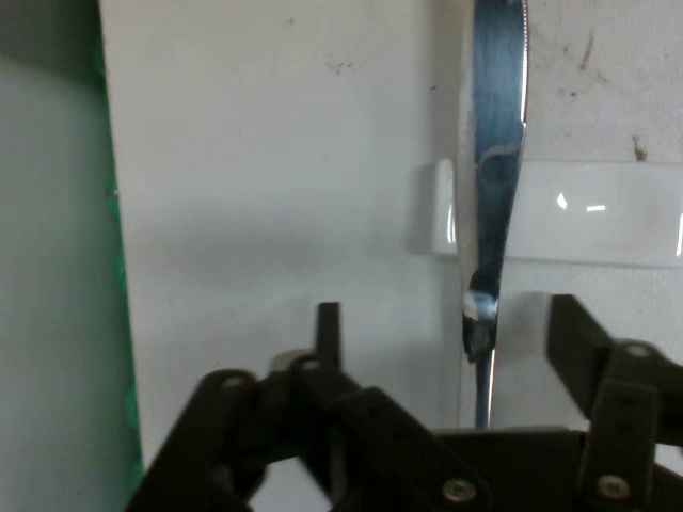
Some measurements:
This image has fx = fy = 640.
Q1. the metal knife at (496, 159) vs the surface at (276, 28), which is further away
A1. The farther one is the surface at (276, 28).

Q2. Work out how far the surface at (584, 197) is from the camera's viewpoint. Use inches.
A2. Maybe 7.8 inches.

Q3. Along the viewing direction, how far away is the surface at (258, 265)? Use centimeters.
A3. Approximately 23.3 centimeters.

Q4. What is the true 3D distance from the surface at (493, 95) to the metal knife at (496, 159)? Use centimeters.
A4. Around 1.9 centimeters, point to point.

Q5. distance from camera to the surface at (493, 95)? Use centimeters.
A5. That's 19.4 centimeters.

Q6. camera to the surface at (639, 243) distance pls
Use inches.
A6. Roughly 7.7 inches from the viewpoint.

